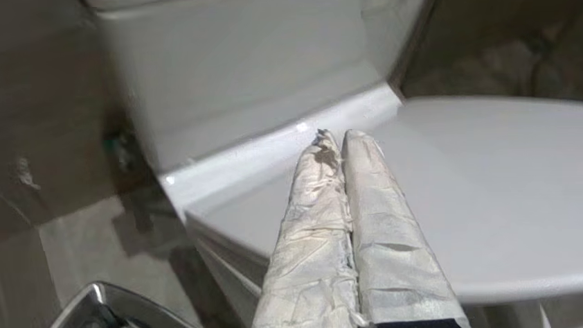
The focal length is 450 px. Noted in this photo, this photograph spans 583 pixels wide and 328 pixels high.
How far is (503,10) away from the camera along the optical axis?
4.005 ft

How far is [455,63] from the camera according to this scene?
1.322 meters

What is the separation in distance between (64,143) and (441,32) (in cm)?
92.0

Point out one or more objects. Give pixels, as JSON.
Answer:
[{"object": "lid", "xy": [545, 182]}]

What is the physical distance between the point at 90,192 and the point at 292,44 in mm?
710

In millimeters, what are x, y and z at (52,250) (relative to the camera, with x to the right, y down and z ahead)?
(-548, 199, 1029)

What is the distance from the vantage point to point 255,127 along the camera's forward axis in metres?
0.655

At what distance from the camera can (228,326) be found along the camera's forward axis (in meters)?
0.960

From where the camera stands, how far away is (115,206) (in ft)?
3.575

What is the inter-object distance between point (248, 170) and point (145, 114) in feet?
0.616

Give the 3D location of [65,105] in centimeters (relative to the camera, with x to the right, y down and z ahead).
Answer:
(-40.1, -10.5, 80.2)

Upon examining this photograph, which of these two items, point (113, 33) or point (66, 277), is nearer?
point (113, 33)

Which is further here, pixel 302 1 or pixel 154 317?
pixel 154 317

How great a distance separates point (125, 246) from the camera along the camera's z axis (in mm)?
1041

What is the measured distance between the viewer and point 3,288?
0.715 meters

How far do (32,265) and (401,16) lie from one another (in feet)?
2.765

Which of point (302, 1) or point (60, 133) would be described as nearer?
point (302, 1)

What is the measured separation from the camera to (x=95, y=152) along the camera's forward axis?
36.89 inches
